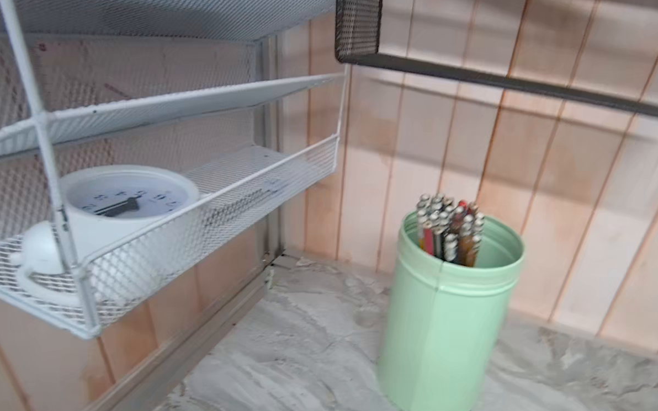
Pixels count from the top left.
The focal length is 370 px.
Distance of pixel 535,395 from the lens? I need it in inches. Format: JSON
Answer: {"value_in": 12.6}
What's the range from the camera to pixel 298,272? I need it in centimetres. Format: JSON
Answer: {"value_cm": 49.7}
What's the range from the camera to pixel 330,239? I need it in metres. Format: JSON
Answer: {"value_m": 0.547}
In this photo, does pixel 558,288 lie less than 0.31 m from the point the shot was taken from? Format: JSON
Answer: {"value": false}
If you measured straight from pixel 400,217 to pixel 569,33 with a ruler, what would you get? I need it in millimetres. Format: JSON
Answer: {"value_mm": 262}
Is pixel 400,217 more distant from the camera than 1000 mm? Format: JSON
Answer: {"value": false}
